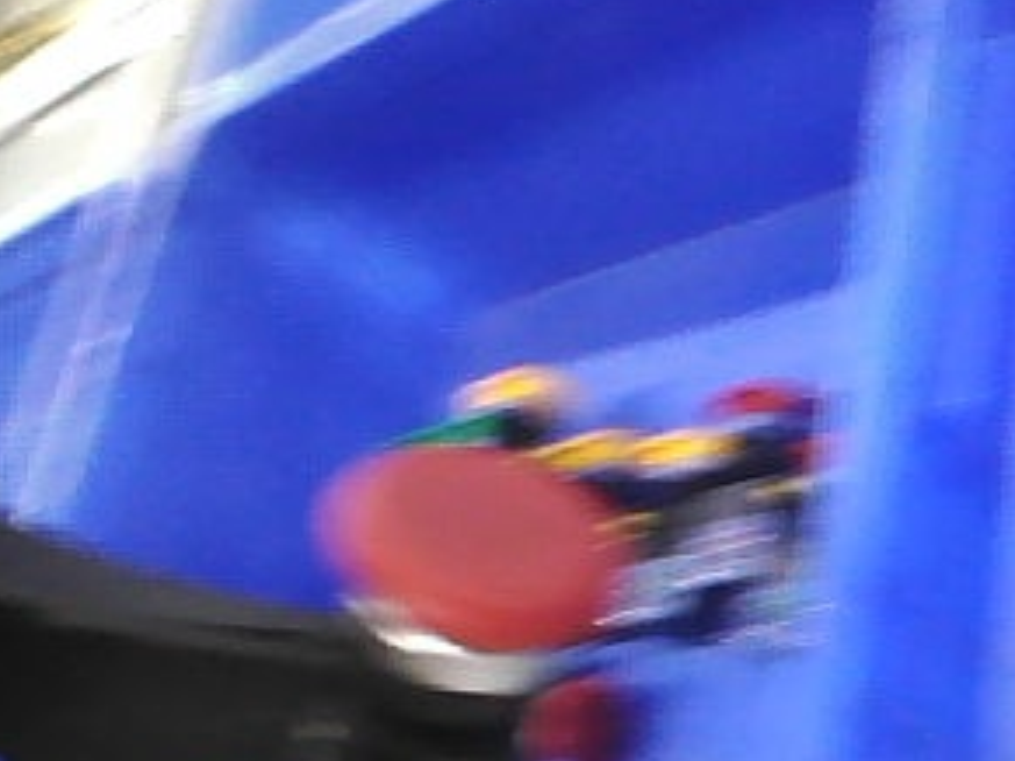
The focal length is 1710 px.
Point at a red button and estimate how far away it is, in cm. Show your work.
Location: (493, 549)
Opposite edges: (344, 476), (606, 608)
Size in pixels = sqrt((606 - 344)^2 + (608 - 476)^2) = 293 px
True size: about 3.7 cm
Distance from the camera = focal length * true size / size in pixels = 1710 * 3.7 / 293 = 21.6 cm
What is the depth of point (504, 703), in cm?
22.7
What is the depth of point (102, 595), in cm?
25.2
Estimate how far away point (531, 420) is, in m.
0.677
